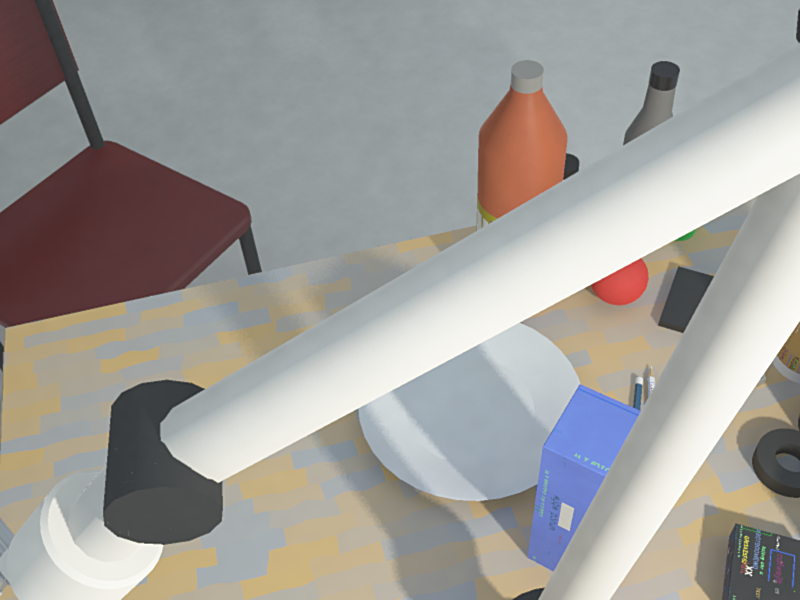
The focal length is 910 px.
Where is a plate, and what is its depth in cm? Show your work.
Location: (474, 418)
Endpoints: (395, 473), (577, 377)
Size in pixels = sqrt((577 - 395)^2 + (473 - 377)^2) = 206 px
Actual size: about 22.2 cm
Depth = focal length * actual size / size in pixels = 910 * 22.2 / 206 = 98.1 cm
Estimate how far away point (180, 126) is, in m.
2.588
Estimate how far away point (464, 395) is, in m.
0.978
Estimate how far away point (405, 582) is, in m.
0.849
